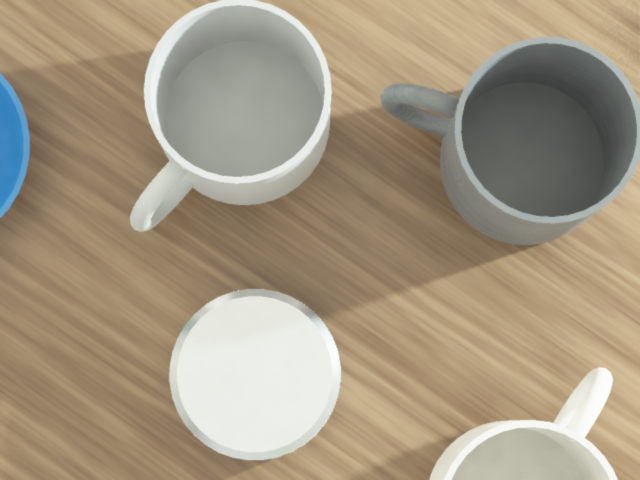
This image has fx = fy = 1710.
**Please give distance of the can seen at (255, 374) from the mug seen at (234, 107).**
14.4 centimeters

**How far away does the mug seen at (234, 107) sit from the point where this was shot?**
89.1 centimeters

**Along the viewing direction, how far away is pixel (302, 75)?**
89.3 centimeters

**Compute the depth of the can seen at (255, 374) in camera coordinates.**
84.5 centimeters

